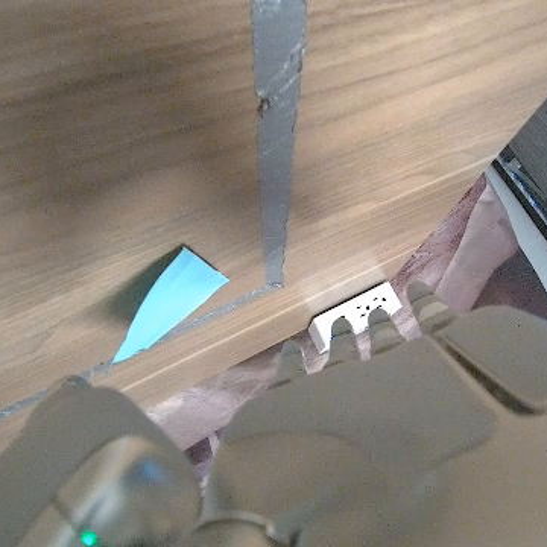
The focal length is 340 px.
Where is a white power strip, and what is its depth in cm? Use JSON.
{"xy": [380, 297], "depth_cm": 55.5}
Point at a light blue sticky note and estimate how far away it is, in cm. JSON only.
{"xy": [187, 283], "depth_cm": 21.7}
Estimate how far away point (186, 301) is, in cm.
23.6
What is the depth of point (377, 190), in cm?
24.9
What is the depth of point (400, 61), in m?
0.15
